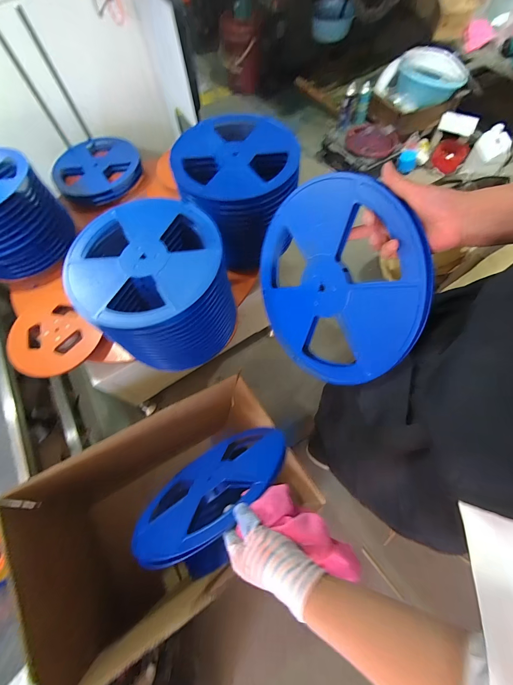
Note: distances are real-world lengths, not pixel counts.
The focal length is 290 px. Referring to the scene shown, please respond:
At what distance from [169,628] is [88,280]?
0.667 metres

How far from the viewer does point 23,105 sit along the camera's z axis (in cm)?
103.2

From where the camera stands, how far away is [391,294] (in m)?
0.380

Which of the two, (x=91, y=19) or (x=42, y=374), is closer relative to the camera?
(x=42, y=374)

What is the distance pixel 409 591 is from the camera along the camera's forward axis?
901 mm

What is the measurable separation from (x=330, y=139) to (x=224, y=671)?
8.721 ft

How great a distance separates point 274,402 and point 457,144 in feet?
6.548

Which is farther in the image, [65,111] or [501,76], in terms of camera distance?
[501,76]

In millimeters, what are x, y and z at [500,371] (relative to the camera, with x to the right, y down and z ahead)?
(178, 21, 211)

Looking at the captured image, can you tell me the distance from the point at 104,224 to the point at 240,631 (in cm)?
149.0

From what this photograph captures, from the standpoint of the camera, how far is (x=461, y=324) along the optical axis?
0.361 metres

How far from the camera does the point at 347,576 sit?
0.381 meters

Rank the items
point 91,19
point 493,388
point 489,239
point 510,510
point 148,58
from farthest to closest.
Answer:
point 148,58 > point 91,19 > point 489,239 > point 493,388 > point 510,510

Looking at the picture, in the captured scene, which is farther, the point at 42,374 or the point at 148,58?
the point at 148,58

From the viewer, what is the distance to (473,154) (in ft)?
5.433

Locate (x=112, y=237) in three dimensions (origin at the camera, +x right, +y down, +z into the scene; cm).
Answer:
(-31.5, -23.1, 63.4)

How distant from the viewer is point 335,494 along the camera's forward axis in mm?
1126

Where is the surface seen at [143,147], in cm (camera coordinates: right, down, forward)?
(-53.7, -92.8, 137.3)

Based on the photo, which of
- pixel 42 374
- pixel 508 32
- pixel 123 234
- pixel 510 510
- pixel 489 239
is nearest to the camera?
pixel 510 510

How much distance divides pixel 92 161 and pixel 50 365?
810 millimetres

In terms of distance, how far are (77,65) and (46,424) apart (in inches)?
53.00

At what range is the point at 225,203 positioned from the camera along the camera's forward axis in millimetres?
665

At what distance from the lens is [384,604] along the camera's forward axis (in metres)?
0.307
